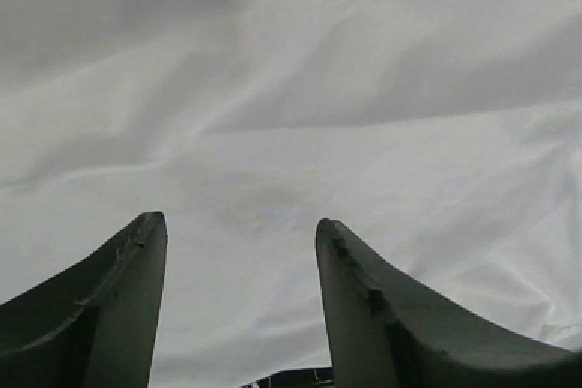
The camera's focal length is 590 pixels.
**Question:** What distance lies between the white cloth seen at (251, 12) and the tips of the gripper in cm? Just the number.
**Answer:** 7.4

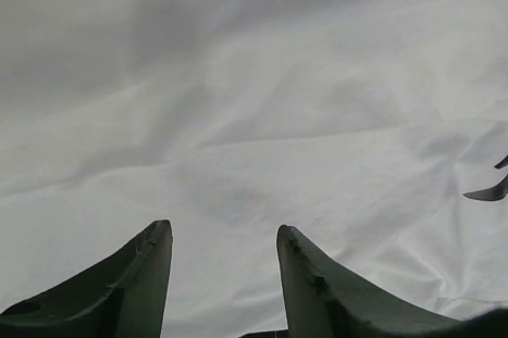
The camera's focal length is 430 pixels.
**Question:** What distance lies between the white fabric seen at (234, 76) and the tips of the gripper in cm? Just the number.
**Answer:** 8.5

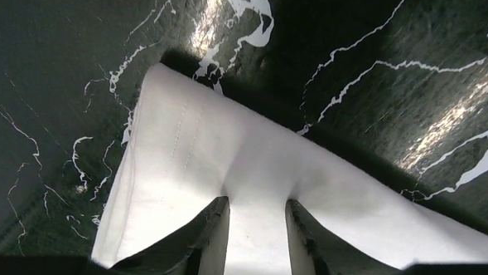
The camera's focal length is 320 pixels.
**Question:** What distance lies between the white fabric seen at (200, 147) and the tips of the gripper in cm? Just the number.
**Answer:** 4.0

